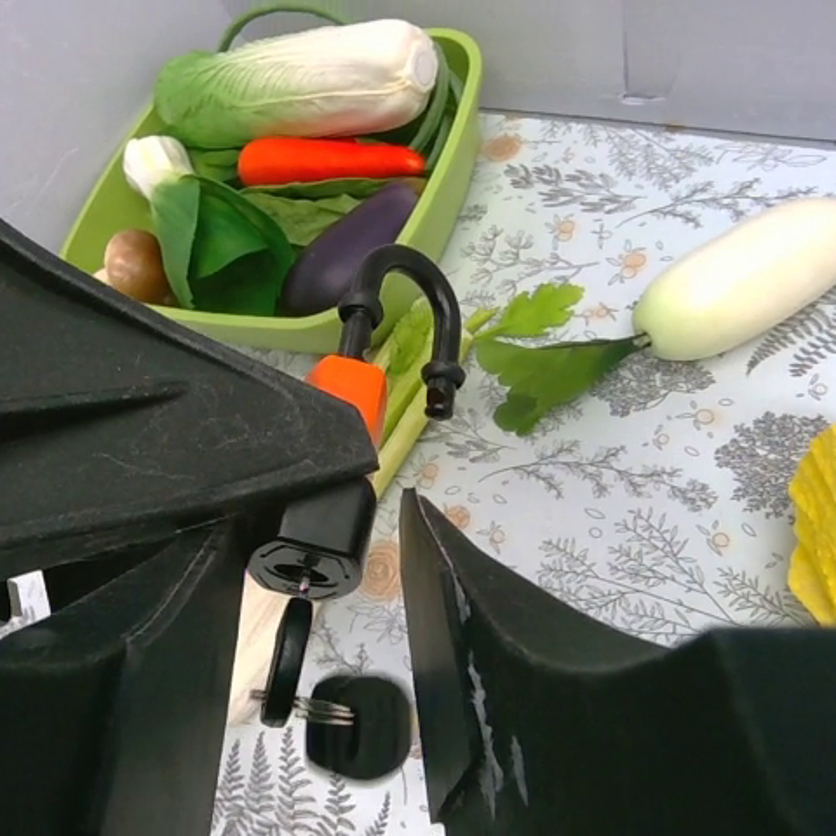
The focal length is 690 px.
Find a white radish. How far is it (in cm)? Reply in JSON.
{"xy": [775, 262], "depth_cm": 36.0}
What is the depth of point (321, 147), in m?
0.52
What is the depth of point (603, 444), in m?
0.40
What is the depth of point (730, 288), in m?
0.36
